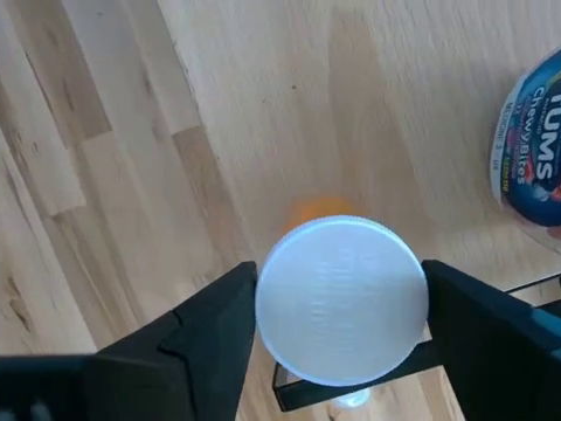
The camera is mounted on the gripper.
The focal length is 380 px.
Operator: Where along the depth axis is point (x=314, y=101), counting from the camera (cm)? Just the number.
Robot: 16.2
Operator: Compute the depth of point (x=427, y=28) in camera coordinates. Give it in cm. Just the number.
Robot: 15.4
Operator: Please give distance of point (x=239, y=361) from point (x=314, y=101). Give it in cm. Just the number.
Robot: 11.4
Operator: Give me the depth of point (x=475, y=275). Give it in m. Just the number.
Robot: 0.166
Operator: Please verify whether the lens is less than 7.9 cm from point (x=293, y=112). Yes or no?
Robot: No
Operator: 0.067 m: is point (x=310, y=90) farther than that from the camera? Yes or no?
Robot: Yes
